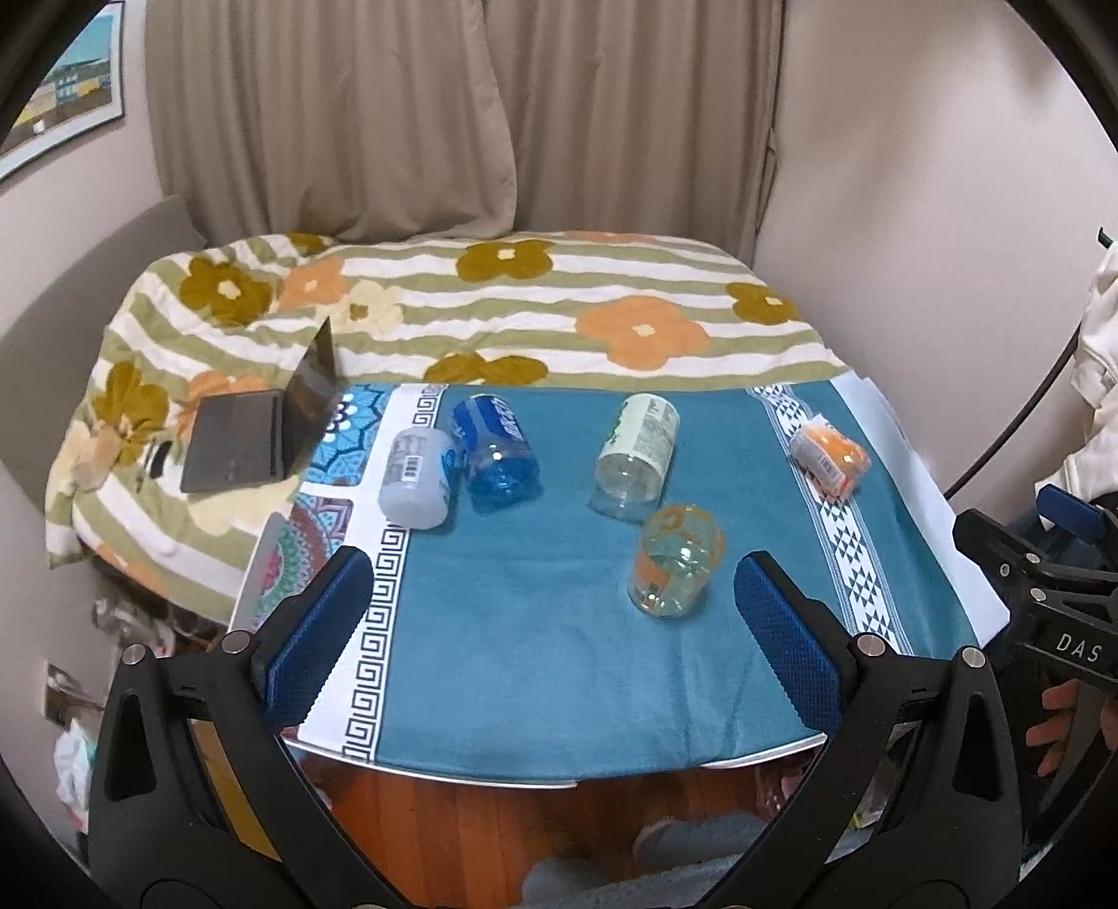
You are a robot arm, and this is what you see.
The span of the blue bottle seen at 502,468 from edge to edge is 5.4 centimeters.
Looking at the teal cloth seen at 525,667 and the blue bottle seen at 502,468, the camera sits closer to the teal cloth.
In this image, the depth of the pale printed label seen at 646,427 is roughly 37.4 centimeters.
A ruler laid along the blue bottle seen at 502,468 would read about 10.6 centimeters.
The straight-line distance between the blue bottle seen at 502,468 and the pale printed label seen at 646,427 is 13.0 centimeters.
